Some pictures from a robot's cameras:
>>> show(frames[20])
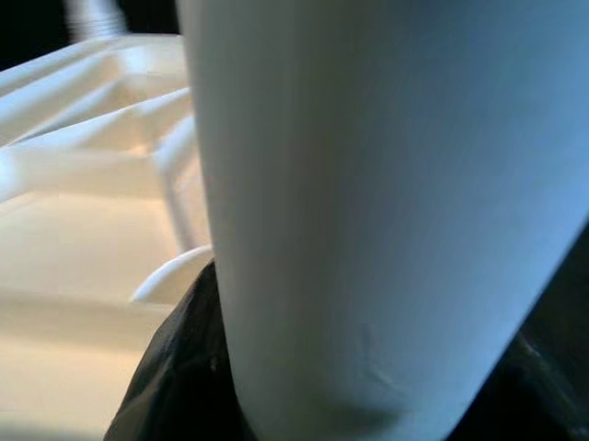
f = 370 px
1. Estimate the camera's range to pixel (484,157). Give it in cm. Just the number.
4.3
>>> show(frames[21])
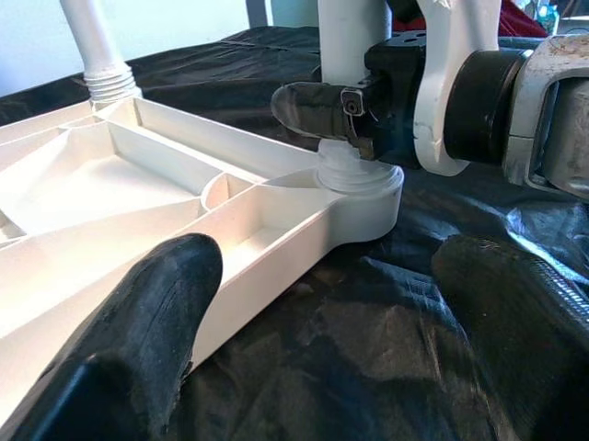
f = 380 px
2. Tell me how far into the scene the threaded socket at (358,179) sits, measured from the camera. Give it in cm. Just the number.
19.9
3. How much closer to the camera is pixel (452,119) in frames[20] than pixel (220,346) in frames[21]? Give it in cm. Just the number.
12.8
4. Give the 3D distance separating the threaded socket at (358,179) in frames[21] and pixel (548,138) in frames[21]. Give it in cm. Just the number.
8.9
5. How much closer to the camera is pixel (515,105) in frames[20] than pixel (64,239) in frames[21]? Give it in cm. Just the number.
16.3
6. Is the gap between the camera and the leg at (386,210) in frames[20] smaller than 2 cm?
nope
